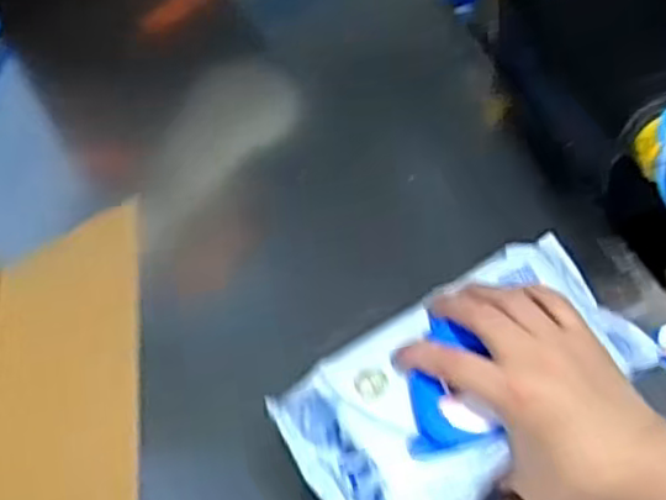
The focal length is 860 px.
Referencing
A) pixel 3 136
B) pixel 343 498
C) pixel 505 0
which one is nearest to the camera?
pixel 343 498

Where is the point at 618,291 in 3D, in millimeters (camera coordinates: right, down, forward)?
(213, 31, 618)

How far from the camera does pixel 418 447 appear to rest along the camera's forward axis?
46.4 cm

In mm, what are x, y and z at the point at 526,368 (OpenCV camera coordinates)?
(104, 64, 454)

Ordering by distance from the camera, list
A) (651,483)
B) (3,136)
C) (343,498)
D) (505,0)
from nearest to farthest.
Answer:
1. (651,483)
2. (343,498)
3. (505,0)
4. (3,136)

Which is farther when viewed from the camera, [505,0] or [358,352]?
[505,0]

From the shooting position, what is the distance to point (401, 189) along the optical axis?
3.005ft

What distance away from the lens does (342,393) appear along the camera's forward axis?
483 millimetres

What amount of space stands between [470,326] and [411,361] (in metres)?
0.04

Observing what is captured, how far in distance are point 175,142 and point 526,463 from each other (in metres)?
0.81

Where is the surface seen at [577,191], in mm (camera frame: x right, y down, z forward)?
(206, -49, 699)

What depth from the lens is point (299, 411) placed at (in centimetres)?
50.3

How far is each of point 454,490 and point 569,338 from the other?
104 millimetres

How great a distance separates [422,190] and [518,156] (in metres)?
0.13

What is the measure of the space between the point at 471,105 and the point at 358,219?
0.18 m

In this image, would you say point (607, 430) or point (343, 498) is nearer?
point (607, 430)

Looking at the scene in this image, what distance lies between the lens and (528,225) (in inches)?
29.75

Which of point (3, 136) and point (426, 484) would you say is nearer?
point (426, 484)

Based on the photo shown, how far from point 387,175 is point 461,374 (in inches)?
19.62

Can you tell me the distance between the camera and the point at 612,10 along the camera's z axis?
692 mm

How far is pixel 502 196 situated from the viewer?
2.616 feet

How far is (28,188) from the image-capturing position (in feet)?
3.11

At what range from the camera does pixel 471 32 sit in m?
0.85
